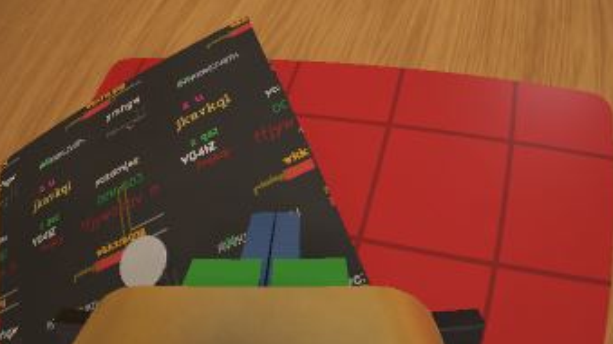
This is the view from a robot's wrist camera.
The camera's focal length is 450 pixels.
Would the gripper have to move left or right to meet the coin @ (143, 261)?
Left, no doubt.
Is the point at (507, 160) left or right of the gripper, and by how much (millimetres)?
90 millimetres right, more or less.
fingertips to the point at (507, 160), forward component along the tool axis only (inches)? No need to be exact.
2 inches forward.
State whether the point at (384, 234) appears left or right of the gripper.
The answer is right.
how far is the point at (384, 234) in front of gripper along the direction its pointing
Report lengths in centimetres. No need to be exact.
Close to 4 centimetres.
